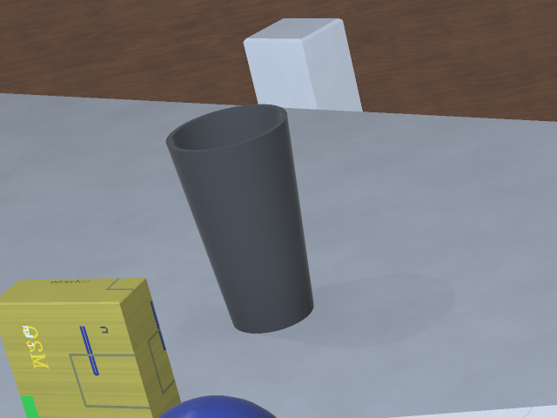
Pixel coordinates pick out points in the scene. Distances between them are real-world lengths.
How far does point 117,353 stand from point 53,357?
0.124 feet

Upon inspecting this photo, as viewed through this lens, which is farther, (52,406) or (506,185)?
(506,185)

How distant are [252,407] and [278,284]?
210mm

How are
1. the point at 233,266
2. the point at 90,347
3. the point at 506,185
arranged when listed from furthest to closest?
1. the point at 506,185
2. the point at 233,266
3. the point at 90,347

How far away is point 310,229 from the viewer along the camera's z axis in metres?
0.985

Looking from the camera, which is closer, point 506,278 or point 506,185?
point 506,278

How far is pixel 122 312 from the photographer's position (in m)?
0.744

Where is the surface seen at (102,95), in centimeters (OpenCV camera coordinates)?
(-41.4, -26.7, 374.5)

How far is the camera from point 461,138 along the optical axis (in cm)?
107.1

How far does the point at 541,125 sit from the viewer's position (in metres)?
1.060

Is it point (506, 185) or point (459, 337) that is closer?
point (459, 337)

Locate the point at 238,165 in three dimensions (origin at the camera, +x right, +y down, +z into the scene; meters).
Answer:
(-0.021, -0.023, 0.819)

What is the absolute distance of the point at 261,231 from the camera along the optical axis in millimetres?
837

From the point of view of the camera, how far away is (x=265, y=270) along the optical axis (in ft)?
2.778

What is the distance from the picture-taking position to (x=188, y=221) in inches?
41.10

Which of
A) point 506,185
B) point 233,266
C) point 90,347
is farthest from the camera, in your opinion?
point 506,185

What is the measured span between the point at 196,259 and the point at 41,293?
0.217 meters

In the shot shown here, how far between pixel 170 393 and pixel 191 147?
0.496 ft

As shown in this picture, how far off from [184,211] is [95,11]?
8.750 ft

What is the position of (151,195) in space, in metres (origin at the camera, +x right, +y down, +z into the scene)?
(-0.088, -0.009, 1.106)

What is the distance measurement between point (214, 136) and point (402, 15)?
2785 mm

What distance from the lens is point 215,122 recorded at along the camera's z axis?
87.4 cm

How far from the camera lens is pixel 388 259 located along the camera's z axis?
91.7cm
